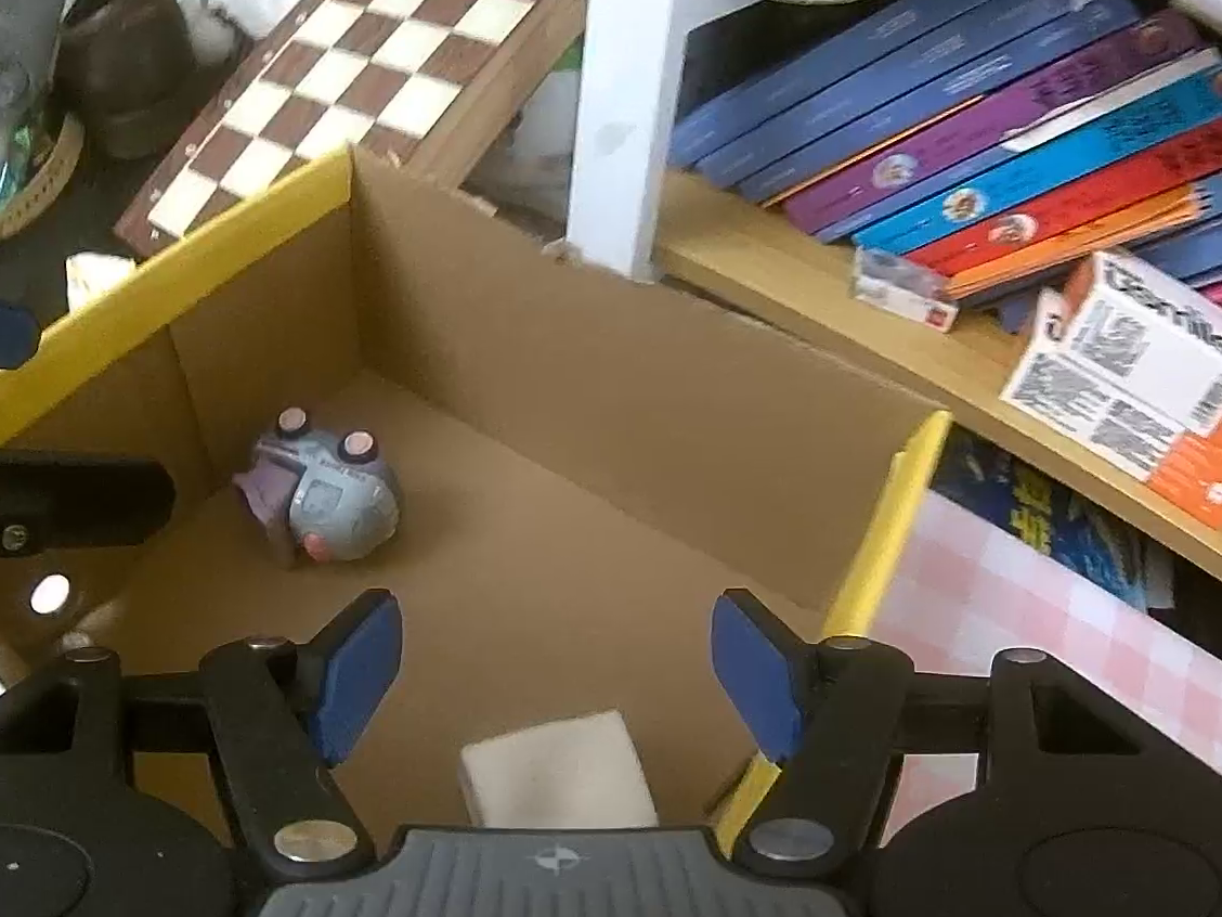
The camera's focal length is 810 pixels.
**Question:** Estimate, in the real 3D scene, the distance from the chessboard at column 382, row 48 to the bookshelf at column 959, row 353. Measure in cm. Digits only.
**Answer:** 32.2

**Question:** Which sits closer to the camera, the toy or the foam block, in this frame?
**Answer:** foam block

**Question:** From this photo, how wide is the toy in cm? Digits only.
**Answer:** 5.1

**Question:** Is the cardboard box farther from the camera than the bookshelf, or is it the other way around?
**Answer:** bookshelf

